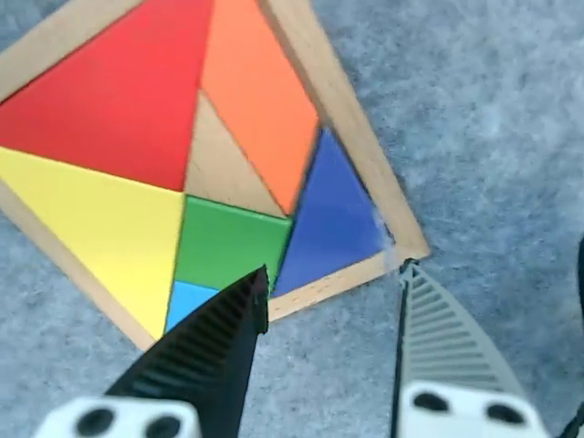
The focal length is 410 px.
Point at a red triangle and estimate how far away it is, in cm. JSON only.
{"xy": [110, 92], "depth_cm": 12.0}
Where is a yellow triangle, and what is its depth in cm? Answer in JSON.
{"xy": [100, 228], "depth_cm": 14.0}
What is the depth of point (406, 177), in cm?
13.9
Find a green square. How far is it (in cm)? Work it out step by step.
Position in the image: (233, 241)
Endpoints: (179, 237), (280, 260)
Size in the image = √((280 - 179)² + (260 - 237)²) = 104 px
Actual size ≈ 3.5 cm
Depth = focal length × actual size / size in the image = 410 × 3.5 / 104 = 13.8 cm
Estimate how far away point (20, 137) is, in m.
0.126
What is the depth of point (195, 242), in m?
0.142
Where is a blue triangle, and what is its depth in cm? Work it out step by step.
Position in the image: (333, 209)
Endpoints: (298, 212), (391, 240)
Size in the image = √((391 - 298)² + (240 - 212)²) = 97 px
Actual size ≈ 3.4 cm
Depth = focal length × actual size / size in the image = 410 × 3.4 / 97 = 14.4 cm
